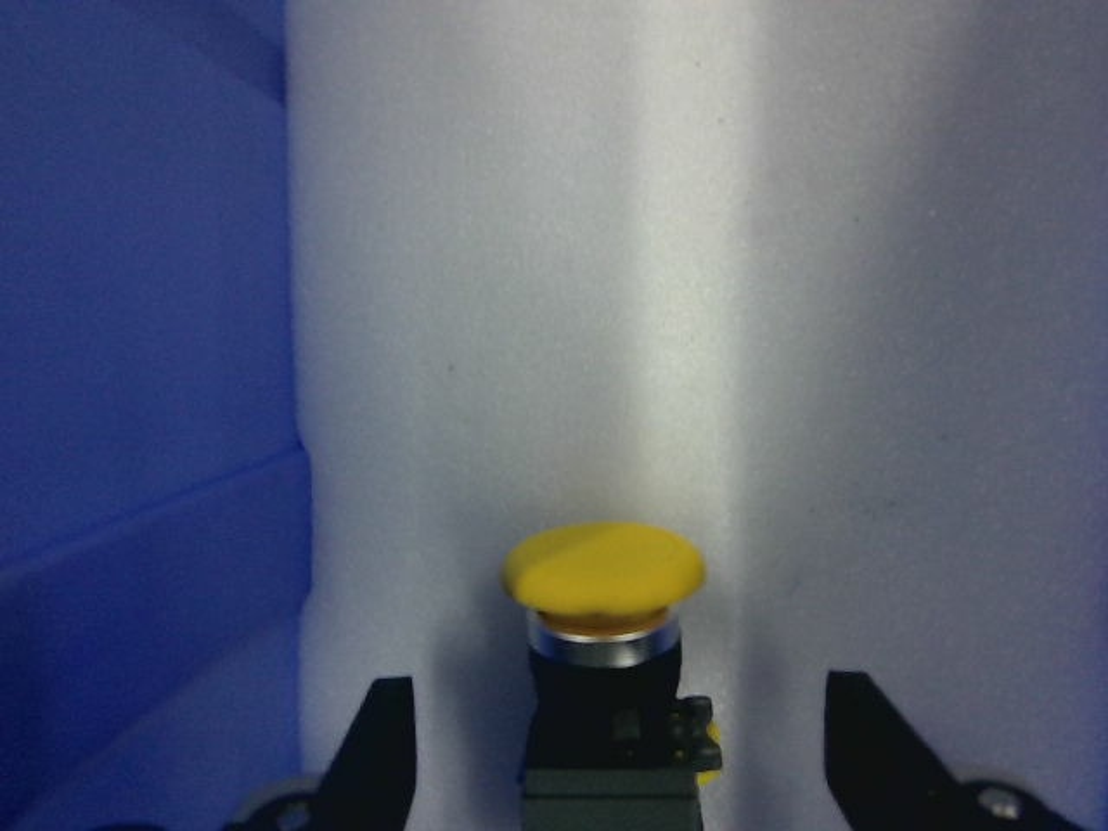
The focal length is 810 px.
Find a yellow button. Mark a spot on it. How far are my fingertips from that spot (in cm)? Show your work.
Where the fingertips would meet: pixel (616, 705), depth ≈ 16.0 cm
Yellow button: pixel (601, 570), depth ≈ 15.1 cm
Ahead = object depth − fingertip depth = 15.1 − 16.0 = -0.9 cm
Right of the fingertips ≈ -0.4 cm
Down from the fingertips ≈ -2.9 cm
Distance = √(ahead² + right² + down²) = √((-0.9)² + (-0.4)² + (-2.9)²) = 3.1 cm
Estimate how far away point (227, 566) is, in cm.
14.5
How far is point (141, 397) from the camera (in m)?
0.12
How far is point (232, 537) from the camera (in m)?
0.15
